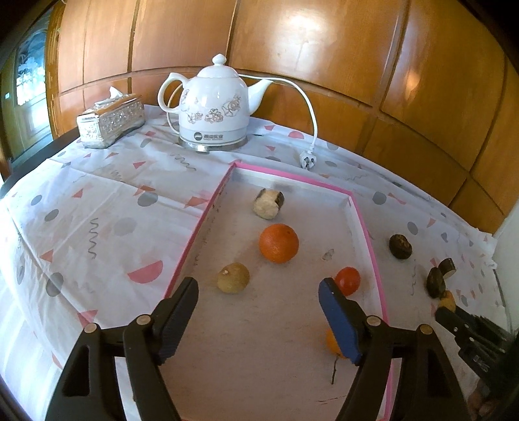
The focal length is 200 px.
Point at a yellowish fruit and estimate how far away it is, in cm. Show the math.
Pixel: (232, 278)
Edges: (222, 268), (244, 288)
Span in the image = √((244 - 222)² + (288 - 268)²) = 30 px
Physical span ≈ 2.5 cm
Distance = focal length × physical span / span in the image = 200 × 2.5 / 30 = 16.7 cm
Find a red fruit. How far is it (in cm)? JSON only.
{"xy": [347, 280], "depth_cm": 16.9}
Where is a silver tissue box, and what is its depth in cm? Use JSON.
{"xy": [110, 119], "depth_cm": 31.9}
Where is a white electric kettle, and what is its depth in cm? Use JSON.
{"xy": [212, 110], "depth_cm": 30.4}
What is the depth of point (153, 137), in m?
0.382
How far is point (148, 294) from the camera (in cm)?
15.3
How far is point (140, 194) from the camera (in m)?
0.245
